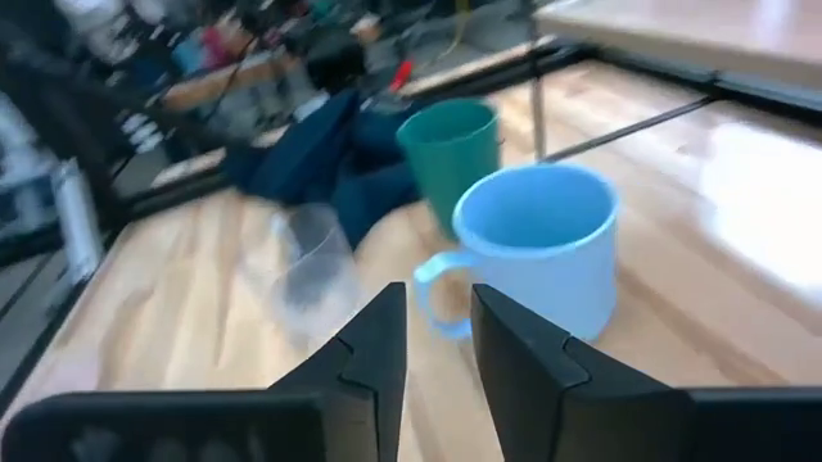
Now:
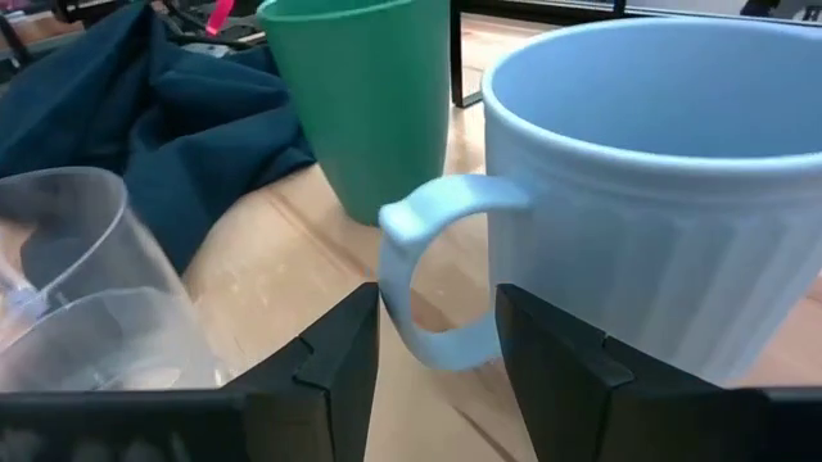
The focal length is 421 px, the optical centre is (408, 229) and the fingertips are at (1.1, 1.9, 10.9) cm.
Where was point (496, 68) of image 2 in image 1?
[466, 198]
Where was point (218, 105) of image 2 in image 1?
[386, 153]
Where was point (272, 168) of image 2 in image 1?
[406, 197]
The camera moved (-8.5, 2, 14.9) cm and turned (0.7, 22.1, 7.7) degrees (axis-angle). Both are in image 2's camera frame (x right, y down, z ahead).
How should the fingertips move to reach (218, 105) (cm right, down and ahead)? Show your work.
Match in image 1: (386, 153)
Lens distortion: small
Without the rotation = (386, 153) rotated by (-0.7, -22.1, -7.7) degrees = (200, 166)
Disparity in y = 166 - 105 = 61 px
Pixels from centre = 166 - 229 = -63 px
Depth = (focal length · move down - pixels from centre · move ahead) / disparity = (421 · 2 - (-63) · 14.9) / 61 = (842 - (-938.7)) / 61 = 1780.7 / 61 = 29.2 cm
Right of the camera = (x - centre x) · depth / focal length = (218 - 408) · 29.2 / 421 = -13.2 cm
Down from the camera = (y - centre y) · depth / focal length = (105 - 229) · 29.2 / 421 = -8.6 cm
Offset = (right, down, depth) - fingertips = (-13.2, -8.6, 29.2) - (1.1, 1.9, 10.9) = (-14.3, -10.5, 18.3) cm
Is that point where the fingertips would close? no
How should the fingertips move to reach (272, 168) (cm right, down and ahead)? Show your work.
Match in image 1: (406, 197)
Lens distortion: small
Without the rotation = (406, 197) rotated by (-0.7, -22.1, -7.7) degrees = (231, 212)
Disparity in y = 212 - 168 = 44 px
Pixels from centre = 212 - 229 = -17 px
Depth = (focal length · move down - pixels from centre · move ahead) / disparity = (421 · 2 - (-17) · 14.9) / 44 = (842 - (-253.3)) / 44 = 1095.3 / 44 = 24.9 cm
Right of the camera = (x - centre x) · depth / focal length = (272 - 408) · 24.9 / 421 = -8.0 cm
Down from the camera = (y - centre y) · depth / focal length = (168 - 229) · 24.9 / 421 = -3.6 cm
Offset = (right, down, depth) - fingertips = (-8.0, -3.6, 24.9) - (1.1, 1.9, 10.9) = (-9.1, -5.5, 14.0) cm
Is that point where the fingertips would close? no
